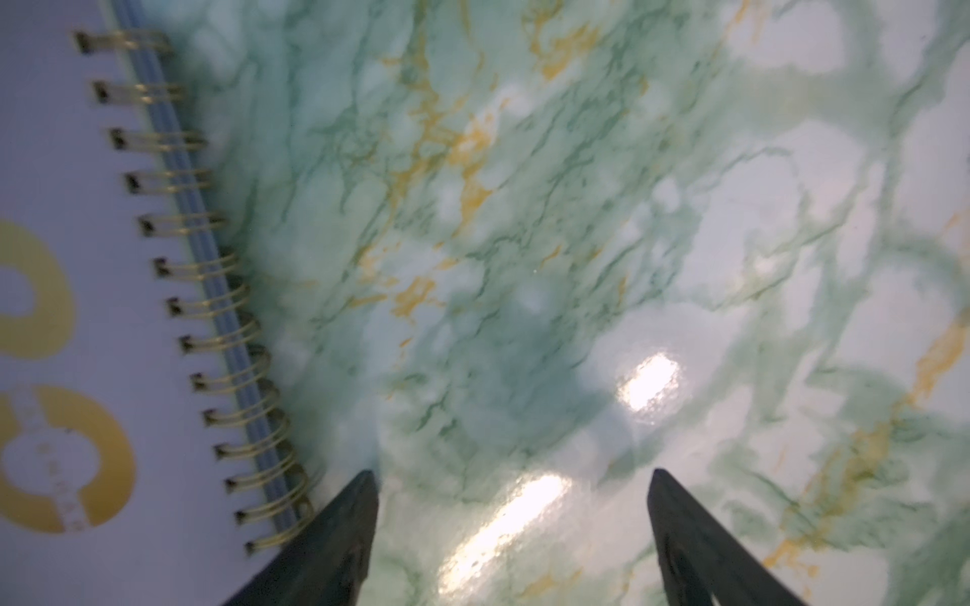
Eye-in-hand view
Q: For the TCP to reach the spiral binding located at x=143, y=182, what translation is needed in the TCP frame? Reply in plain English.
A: Travel 80 millimeters left, 76 millimeters up and 14 millimeters forward.
